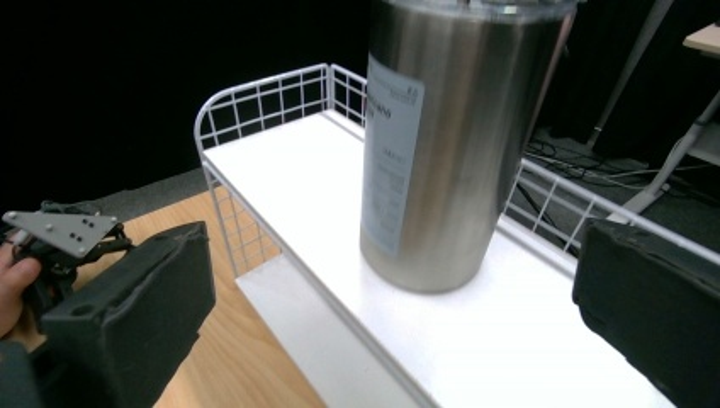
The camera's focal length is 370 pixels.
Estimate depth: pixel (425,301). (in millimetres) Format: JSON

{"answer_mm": 208}

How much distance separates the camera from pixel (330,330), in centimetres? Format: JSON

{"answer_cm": 41.7}

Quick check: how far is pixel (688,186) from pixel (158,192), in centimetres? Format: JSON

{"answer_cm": 231.6}

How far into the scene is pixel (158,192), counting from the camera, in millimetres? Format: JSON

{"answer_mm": 1344}

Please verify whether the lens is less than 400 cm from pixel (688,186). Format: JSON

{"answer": true}

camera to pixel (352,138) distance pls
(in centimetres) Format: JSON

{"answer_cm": 33.9}

